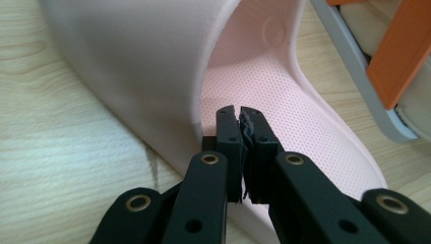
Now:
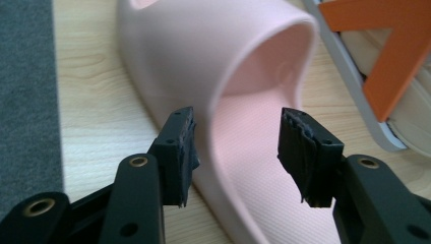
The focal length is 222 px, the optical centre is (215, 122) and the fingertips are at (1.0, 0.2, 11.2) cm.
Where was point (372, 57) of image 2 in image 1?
[377, 32]
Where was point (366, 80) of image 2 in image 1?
[371, 62]
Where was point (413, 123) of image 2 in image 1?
[426, 109]
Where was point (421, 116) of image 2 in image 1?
out of view
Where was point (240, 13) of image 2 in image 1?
out of view
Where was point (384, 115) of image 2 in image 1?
[393, 101]
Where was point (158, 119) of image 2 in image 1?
[125, 120]
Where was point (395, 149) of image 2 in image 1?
[405, 140]
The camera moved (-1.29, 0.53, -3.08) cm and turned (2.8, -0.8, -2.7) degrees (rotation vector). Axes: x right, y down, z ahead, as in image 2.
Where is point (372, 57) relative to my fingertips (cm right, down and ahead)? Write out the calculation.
Same point in image 1: (377, 32)
Lens distortion: small, but the point shifts too little to triangulate reliably
Estimated depth ≈ 21.5 cm
Right of the camera ≈ 15.4 cm
Down from the camera ≈ -6.4 cm
Offset = (right, down, depth) − fingertips = (15.4, -6.4, 21.5) − (1.0, 0.2, 11.2) = (14.4, -6.6, 10.3) cm
Between the fingers? no
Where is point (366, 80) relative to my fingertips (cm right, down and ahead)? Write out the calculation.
Same point in image 1: (371, 62)
Lens distortion: small
Corrected for the turn = (371, 62) rotated by (-2.8, 0.8, 2.7) degrees = (376, 80)
Parallax in x = 376 − 366 = 10 px
Pixels from centre = 376 − 215 = 161 px
Depth = (focal length × move right − pixels from centre × move ahead) ÷ parallax = (222 × (-1.29) − 161 × (-3.08)) ÷ 10 = (-286.38 − (-495.88)) ÷ 10 = 209.5 ÷ 10 = 20.9 cm
Right of the camera ≈ 14.4 cm
Down from the camera ≈ -4.0 cm
Offset = (right, down, depth) − fingertips = (14.4, -4.0, 20.9) − (1.0, 0.2, 11.2) = (13.4, -4.2, 9.7) cm
Between the fingers? no
